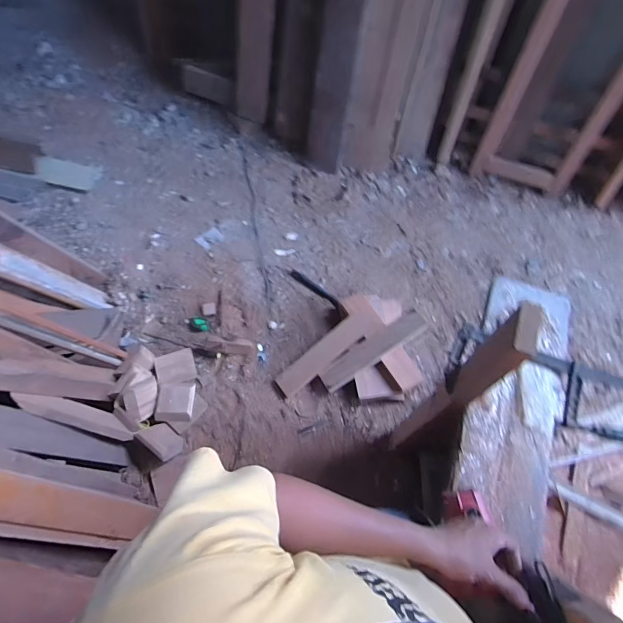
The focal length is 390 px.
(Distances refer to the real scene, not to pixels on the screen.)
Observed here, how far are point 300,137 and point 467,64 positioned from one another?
2.896 feet

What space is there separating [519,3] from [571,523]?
2.09 m

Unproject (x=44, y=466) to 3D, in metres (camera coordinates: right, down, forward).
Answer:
(-0.777, 0.450, 1.130)

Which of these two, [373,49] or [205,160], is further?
[205,160]

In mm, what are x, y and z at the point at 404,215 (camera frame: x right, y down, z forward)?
(480, -493, 2049)

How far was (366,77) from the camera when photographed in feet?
6.29

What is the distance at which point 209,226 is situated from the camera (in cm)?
201.1

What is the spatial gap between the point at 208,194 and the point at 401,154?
1078 mm

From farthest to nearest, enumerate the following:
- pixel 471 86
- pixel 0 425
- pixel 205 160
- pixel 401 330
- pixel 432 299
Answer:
pixel 205 160 → pixel 471 86 → pixel 432 299 → pixel 401 330 → pixel 0 425

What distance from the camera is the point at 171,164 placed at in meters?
2.18

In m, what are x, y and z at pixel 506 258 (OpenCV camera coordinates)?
(0.943, -0.254, 1.912)

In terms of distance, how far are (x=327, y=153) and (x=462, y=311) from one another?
1.10 metres

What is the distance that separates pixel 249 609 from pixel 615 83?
90.69 inches

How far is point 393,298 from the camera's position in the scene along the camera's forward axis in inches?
70.97

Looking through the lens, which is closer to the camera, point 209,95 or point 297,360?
point 297,360

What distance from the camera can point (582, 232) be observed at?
6.429 ft

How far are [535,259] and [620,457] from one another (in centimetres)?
96.8

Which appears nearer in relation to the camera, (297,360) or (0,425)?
(0,425)

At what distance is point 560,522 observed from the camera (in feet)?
3.77

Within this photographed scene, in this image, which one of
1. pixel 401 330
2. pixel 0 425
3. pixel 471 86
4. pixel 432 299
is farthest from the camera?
pixel 471 86

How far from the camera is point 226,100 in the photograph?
2367mm

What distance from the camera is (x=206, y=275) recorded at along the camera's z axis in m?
1.84

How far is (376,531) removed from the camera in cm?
47.1
